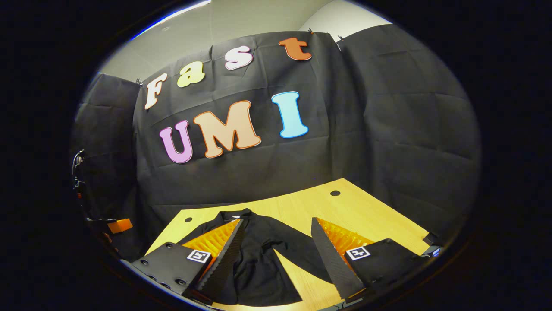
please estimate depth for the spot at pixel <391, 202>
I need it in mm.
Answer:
around 741 mm
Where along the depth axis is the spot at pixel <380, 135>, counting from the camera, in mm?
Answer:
around 729 mm
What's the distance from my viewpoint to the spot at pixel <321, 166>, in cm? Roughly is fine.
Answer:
around 83 cm
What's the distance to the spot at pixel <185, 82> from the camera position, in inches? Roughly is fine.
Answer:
around 27 in
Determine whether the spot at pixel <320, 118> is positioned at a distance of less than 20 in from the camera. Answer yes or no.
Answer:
no
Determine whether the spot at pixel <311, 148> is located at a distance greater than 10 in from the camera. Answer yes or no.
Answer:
yes
